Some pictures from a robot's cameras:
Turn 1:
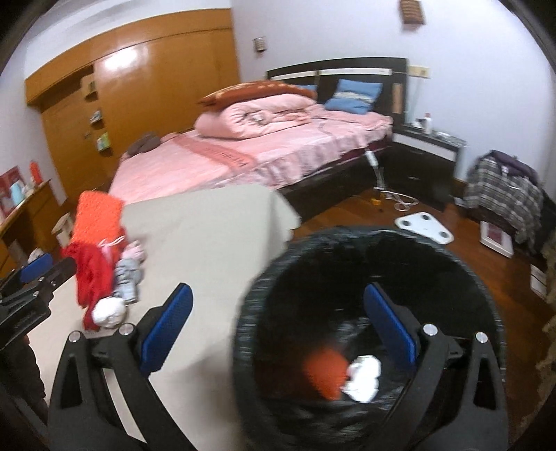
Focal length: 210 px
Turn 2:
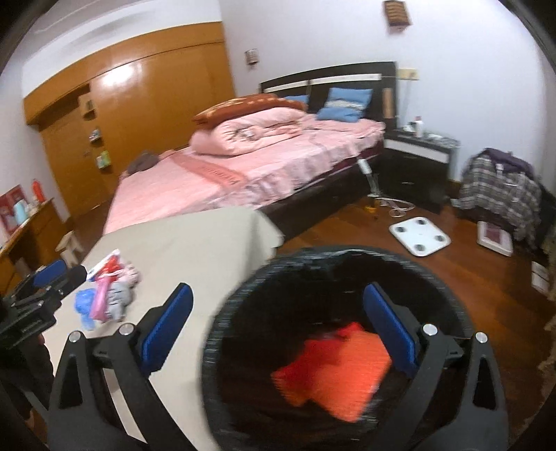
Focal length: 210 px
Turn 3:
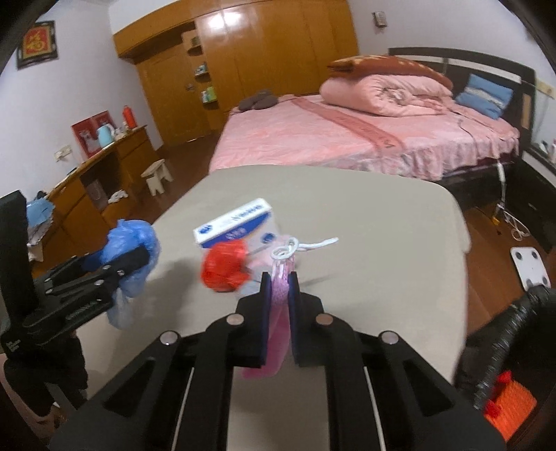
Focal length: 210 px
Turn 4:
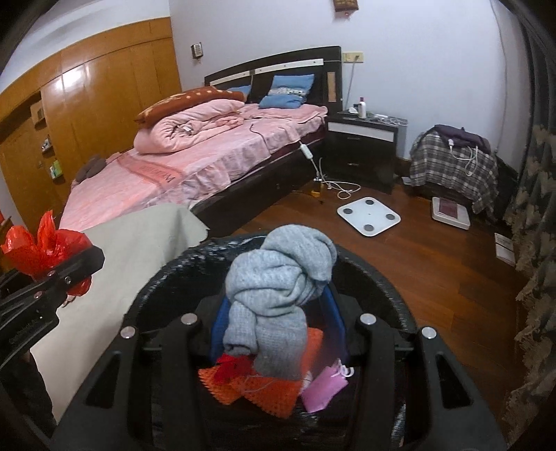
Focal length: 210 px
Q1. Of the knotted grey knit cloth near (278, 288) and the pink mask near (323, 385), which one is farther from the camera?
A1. The pink mask

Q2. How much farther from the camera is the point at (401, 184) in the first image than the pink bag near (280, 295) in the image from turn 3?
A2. 1.20 m

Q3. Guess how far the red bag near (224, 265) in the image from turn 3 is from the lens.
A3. 0.22 m

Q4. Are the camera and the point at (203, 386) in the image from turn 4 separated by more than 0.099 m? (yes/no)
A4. Yes

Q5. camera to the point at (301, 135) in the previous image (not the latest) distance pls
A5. 0.81 m

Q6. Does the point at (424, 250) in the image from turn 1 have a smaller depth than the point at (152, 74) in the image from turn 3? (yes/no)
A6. Yes

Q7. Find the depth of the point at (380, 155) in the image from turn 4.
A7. 1.16 m

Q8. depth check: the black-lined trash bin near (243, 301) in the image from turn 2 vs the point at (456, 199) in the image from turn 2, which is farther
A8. The point at (456, 199) in the image from turn 2

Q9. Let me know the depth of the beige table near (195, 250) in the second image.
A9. 0.42 m

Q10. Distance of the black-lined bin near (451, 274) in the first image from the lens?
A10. 0.23 m

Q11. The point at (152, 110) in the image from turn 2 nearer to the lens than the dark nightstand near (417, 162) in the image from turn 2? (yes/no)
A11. No

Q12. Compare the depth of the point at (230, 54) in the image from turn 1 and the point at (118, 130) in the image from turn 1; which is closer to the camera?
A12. The point at (118, 130) in the image from turn 1

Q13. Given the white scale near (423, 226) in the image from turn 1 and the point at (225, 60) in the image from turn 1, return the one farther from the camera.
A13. The point at (225, 60) in the image from turn 1

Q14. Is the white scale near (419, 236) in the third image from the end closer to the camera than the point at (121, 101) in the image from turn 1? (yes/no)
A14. Yes

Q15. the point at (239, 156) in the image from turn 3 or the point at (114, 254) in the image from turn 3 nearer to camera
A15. The point at (114, 254) in the image from turn 3

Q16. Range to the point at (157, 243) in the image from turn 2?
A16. 0.46 m

